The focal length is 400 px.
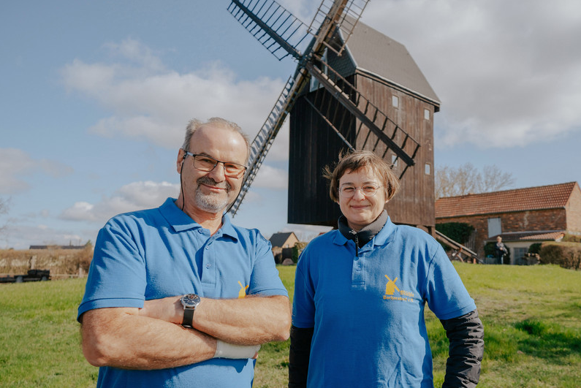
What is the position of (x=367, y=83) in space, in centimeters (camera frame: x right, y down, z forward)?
(316, -455, 1654)

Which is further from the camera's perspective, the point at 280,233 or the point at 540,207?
the point at 280,233

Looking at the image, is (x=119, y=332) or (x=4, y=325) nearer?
(x=119, y=332)

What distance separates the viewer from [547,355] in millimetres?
6447

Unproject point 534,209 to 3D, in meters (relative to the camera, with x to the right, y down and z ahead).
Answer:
(18.78, 1.18, 30.89)

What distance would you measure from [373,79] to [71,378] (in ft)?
48.9

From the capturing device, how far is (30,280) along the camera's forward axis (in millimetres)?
21952

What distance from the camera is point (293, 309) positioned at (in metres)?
2.77

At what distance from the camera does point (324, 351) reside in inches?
94.6

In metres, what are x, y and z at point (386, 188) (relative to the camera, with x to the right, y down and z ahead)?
(0.67, -0.04, 2.77)

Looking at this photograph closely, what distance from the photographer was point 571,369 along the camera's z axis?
19.3 ft

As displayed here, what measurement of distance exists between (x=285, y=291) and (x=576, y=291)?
14035 mm

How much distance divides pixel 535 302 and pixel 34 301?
550 inches

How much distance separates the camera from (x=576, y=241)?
28.3 meters

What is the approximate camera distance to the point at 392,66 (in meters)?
18.6

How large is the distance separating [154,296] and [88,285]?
12.8 inches

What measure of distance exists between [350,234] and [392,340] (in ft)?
2.25

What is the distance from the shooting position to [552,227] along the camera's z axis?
30.0 meters

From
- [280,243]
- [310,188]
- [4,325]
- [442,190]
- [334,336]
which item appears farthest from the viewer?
[280,243]

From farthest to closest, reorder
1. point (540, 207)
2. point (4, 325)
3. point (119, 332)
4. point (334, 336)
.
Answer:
point (540, 207) → point (4, 325) → point (334, 336) → point (119, 332)

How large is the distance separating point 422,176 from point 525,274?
5.87 metres

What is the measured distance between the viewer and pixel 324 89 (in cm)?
1719

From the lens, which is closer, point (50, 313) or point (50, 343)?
point (50, 343)
